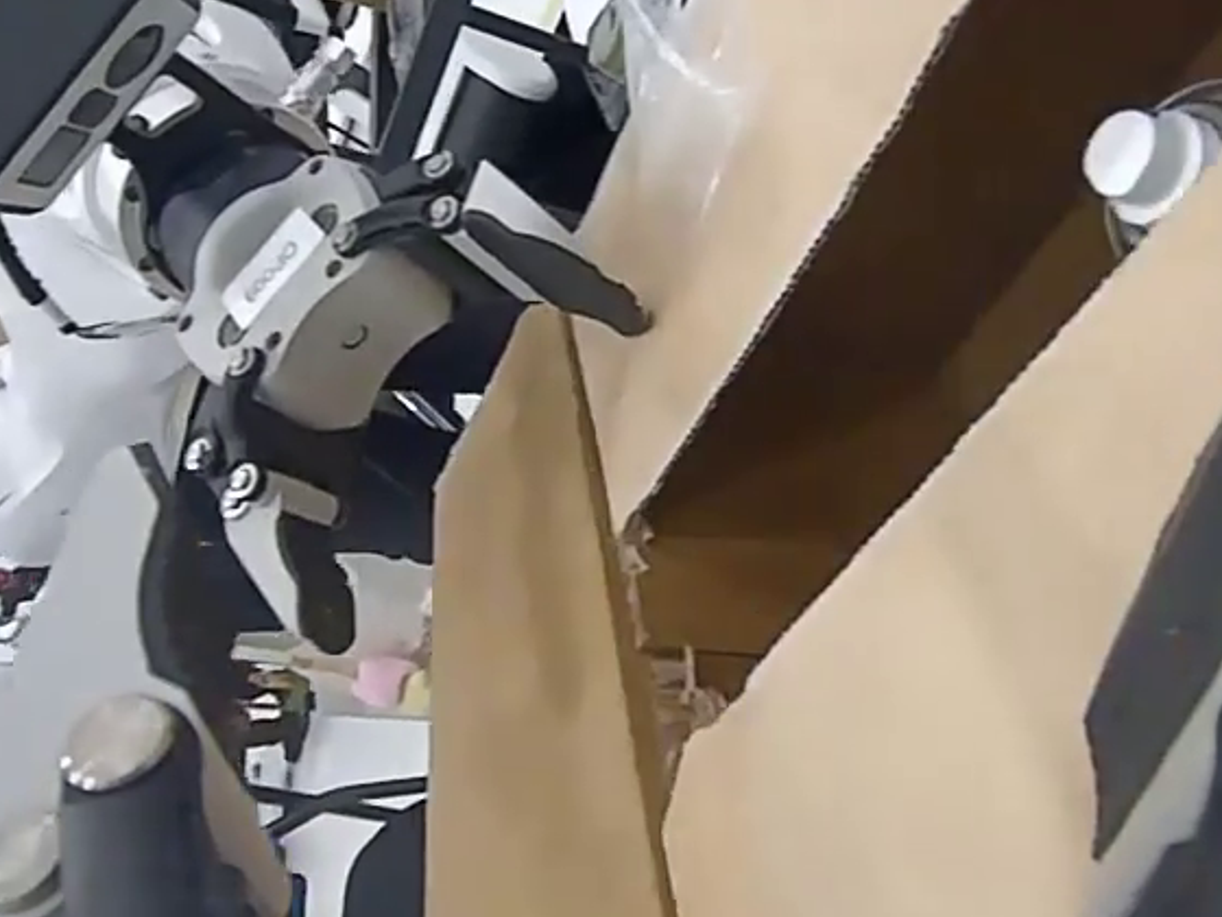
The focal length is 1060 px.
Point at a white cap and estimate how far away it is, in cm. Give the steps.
Pixel: (1146, 160)
Edges: (1108, 204), (1179, 110)
Apparent size = √((1179 − 1108)² + (204 − 110)²) = 118 px
True size ≈ 2.2 cm
Distance = focal length × true size / apparent size = 1060 × 2.2 / 118 = 19.8 cm
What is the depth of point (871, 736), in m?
0.178
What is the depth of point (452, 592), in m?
0.359
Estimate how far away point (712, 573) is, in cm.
28.3
